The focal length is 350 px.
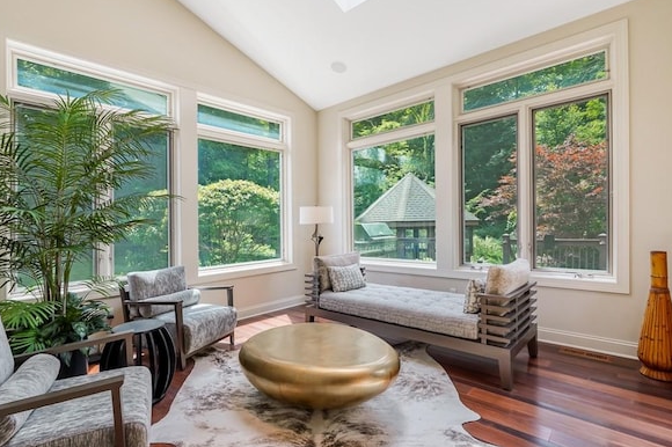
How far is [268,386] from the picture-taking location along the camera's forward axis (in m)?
2.12

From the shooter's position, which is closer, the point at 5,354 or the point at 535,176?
the point at 5,354

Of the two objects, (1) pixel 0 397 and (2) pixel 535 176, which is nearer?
(1) pixel 0 397

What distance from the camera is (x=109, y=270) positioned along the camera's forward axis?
11.5 ft

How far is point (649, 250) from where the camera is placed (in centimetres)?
307

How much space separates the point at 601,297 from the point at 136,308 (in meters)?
4.25

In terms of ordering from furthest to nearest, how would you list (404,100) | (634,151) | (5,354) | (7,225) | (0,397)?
(404,100)
(634,151)
(7,225)
(5,354)
(0,397)

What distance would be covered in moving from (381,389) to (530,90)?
3.40 m

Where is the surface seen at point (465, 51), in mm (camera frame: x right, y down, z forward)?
(1432, -1917, 3934)

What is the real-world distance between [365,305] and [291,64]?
10.7 feet

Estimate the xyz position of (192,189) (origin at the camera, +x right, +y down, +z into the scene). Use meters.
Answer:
(-1.71, -0.41, 4.08)

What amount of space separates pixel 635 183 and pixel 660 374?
5.07ft

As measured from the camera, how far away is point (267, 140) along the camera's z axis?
499 cm

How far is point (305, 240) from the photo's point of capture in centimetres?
544

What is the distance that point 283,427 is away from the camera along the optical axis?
2099 millimetres

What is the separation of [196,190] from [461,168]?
320cm

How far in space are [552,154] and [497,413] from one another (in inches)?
104

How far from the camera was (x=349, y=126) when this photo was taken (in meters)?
5.40

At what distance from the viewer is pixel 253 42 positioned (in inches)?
170

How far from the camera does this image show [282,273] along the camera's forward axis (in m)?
5.10

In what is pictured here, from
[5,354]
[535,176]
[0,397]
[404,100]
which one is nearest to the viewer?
[0,397]

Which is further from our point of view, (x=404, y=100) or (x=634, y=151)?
(x=404, y=100)

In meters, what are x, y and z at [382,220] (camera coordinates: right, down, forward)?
(0.67, -0.04, 5.05)
